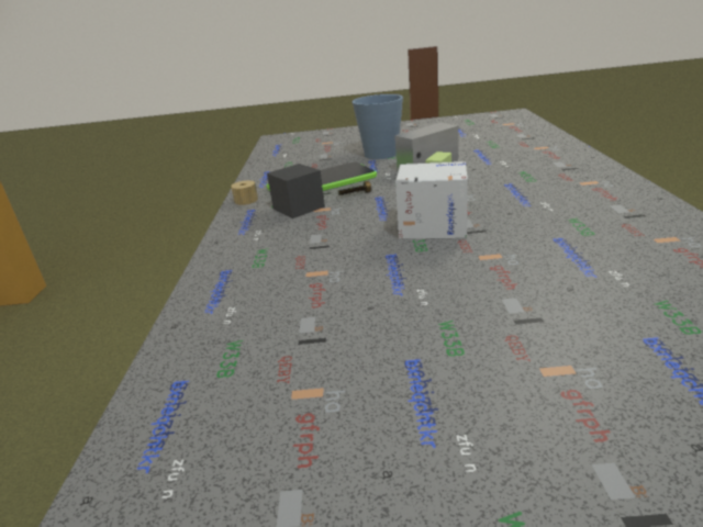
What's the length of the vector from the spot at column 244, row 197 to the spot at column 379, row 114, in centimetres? 24
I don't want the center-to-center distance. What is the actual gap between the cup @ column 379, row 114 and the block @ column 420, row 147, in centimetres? 5
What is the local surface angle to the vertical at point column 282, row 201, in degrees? 0
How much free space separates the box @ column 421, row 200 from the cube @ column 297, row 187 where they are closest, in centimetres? 11
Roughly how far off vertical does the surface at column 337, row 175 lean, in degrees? 89
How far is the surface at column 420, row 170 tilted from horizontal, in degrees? 0
